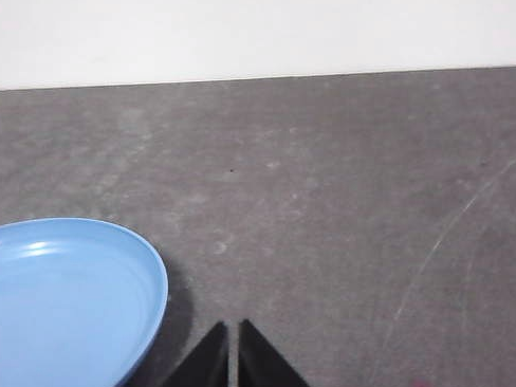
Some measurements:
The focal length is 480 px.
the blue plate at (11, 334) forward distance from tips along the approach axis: 14.6 cm.
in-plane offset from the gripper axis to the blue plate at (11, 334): Left by 13.5 cm, then down by 9.9 cm.
